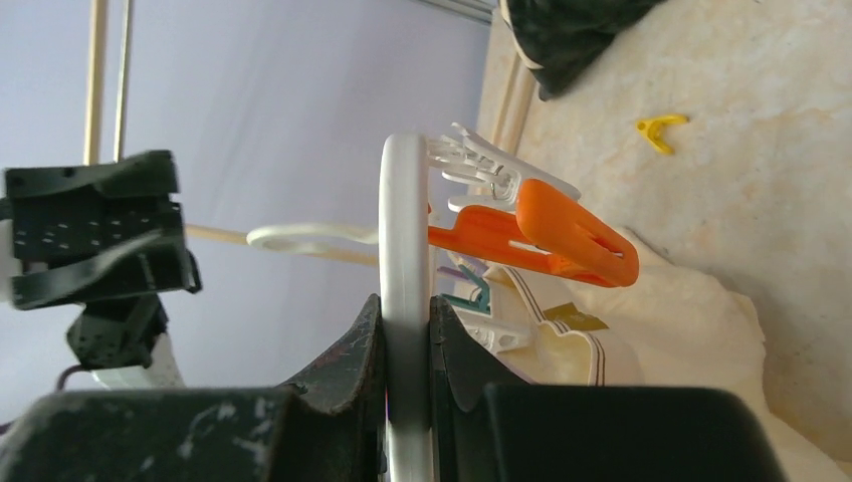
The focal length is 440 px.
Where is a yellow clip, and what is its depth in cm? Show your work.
Location: (649, 126)
Edges: (662, 115), (662, 153)
Size in the image = 153 - 115 = 38 px
Real size ~ 3.6 cm
Distance from the camera = focal length * real size / size in the image = 440 * 3.6 / 38 = 41.7 cm
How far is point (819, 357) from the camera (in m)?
0.255
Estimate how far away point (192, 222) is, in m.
0.780
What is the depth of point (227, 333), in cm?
78.2
